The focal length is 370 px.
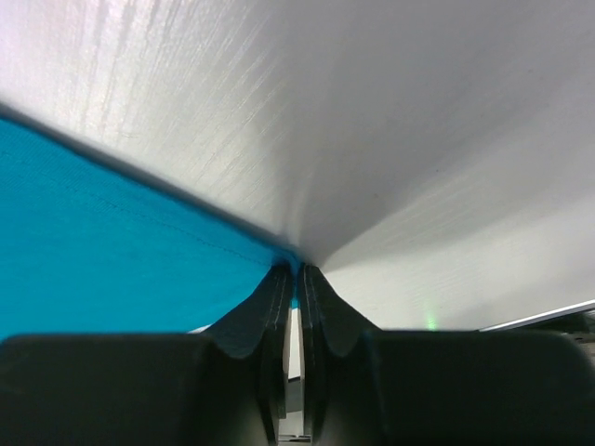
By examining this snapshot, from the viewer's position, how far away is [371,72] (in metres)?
0.073

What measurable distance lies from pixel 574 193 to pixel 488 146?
0.038 m

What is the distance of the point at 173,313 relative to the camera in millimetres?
186

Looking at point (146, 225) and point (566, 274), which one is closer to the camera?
point (146, 225)

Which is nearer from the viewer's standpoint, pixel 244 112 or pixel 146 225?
pixel 244 112

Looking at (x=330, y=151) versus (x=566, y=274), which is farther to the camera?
(x=566, y=274)

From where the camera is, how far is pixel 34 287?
0.159 meters

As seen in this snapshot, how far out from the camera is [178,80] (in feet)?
0.248

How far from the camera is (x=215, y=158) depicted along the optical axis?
95mm

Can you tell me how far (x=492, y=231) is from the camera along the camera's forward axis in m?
0.123

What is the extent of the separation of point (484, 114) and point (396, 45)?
29mm

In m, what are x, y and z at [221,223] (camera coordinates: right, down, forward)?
(-0.024, 0.001, 0.119)

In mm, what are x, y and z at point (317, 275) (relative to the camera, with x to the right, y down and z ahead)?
(7, 18, 125)

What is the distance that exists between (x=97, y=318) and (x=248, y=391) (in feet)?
0.579

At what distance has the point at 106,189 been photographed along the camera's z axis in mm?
104

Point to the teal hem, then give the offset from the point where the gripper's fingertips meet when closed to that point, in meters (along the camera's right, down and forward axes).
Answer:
(112, 242), offset (-0.062, -0.012, -0.022)

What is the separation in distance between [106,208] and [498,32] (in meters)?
0.110

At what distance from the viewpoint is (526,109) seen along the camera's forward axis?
80 mm
